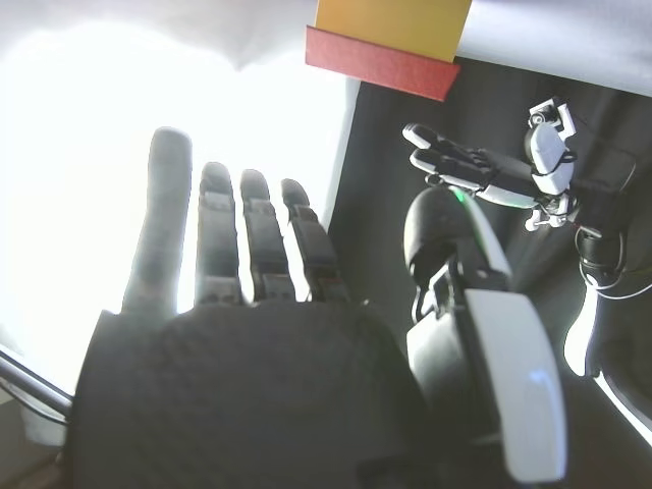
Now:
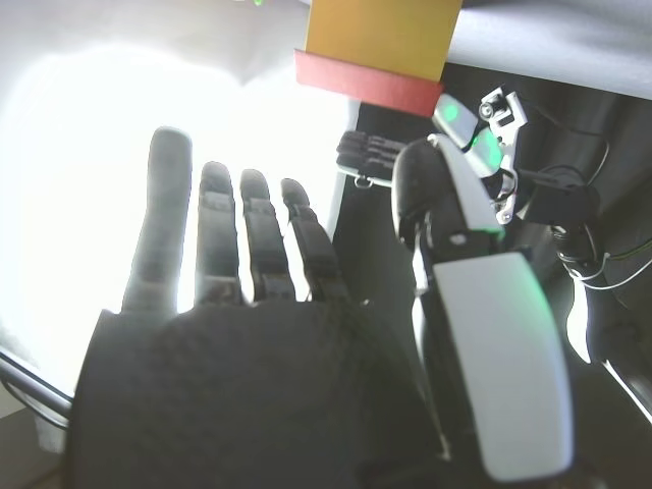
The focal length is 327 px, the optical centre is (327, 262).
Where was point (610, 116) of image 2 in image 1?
[609, 111]
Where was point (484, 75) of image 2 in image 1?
[488, 66]
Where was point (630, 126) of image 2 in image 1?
[628, 122]
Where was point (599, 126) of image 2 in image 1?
[598, 122]
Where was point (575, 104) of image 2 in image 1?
[574, 98]
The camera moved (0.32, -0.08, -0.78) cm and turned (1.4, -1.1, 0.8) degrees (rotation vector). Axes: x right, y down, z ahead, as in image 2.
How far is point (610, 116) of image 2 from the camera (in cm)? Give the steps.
Match in image 1: (609, 111)
Lens distortion: too large to triangulate
Estimated depth ≈ 64.8 cm
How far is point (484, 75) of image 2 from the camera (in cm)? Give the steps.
Match in image 1: (488, 66)
Lens distortion: too large to triangulate
Estimated depth ≈ 76.8 cm
